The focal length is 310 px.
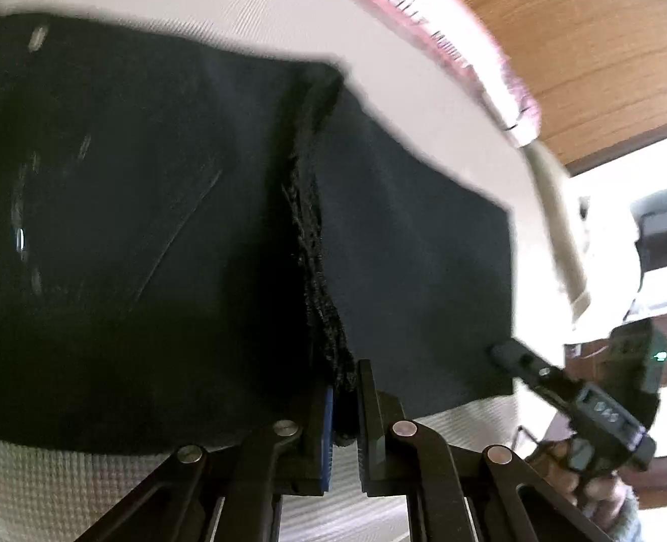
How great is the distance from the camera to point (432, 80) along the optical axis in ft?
1.24

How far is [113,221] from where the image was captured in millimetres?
103

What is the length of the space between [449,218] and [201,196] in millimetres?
213

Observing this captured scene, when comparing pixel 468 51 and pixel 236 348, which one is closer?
pixel 236 348

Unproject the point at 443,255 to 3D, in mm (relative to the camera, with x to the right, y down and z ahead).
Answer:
(88, -13, 238)

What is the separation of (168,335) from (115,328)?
23 mm

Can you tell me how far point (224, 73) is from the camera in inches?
5.91

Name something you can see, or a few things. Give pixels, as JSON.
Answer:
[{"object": "frayed hem", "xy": [315, 269]}, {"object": "pale woven mattress", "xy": [64, 489]}]

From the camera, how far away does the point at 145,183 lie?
115 millimetres

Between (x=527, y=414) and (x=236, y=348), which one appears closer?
(x=236, y=348)

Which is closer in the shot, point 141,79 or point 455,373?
point 141,79

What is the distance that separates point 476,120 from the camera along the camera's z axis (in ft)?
1.49

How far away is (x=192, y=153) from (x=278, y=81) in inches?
3.36

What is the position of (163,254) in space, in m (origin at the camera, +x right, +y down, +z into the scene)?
(-0.071, -0.008, 0.116)

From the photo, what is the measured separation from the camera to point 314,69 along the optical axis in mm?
195

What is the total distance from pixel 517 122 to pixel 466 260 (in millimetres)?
480

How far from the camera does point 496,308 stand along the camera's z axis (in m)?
0.27

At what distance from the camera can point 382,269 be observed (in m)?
0.19
